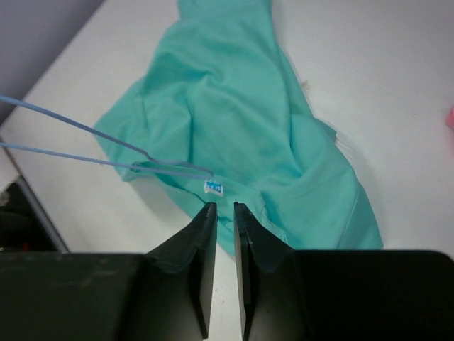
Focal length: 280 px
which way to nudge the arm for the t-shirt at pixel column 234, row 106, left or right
It's right for the t-shirt at pixel column 234, row 106.

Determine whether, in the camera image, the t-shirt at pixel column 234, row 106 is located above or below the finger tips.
In the camera image, the t-shirt at pixel column 234, row 106 is above the finger tips.

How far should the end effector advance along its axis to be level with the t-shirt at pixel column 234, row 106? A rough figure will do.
Roughly 0.24 metres ahead of the tips.

